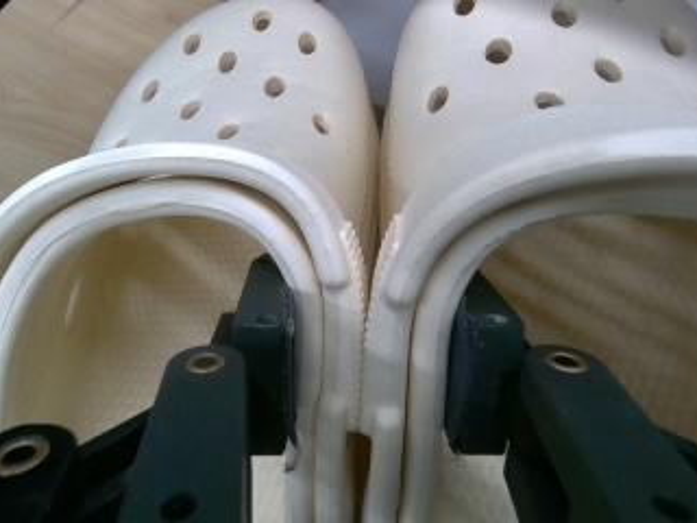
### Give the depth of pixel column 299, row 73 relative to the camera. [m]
0.13 m.

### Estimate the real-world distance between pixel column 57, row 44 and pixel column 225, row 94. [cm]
28 cm.

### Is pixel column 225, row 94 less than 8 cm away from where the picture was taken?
No.

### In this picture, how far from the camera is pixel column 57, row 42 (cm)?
32 cm.

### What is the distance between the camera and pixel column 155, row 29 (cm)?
31 cm.

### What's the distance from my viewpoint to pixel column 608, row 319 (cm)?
16 cm.

